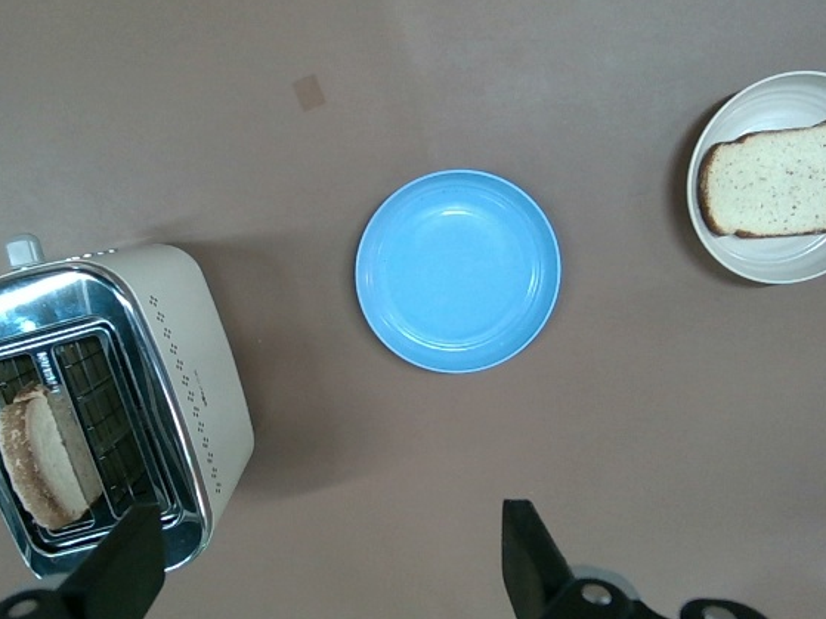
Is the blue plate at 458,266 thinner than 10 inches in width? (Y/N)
Y

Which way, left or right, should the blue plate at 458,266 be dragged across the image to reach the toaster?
left

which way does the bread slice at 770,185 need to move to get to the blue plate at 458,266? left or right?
left

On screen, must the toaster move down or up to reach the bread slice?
up

